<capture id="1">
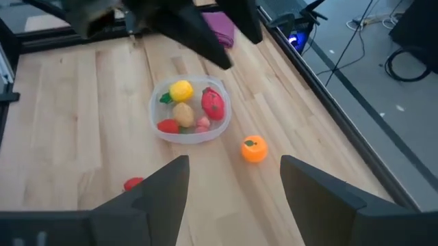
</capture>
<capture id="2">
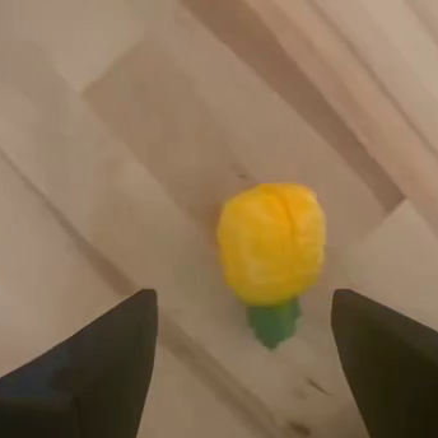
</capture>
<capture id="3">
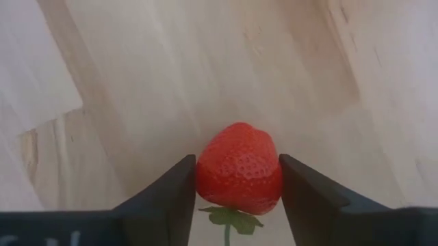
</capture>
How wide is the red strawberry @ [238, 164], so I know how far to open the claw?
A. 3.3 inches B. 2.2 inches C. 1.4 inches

C. 1.4 inches

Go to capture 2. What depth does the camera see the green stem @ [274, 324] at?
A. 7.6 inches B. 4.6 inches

A. 7.6 inches

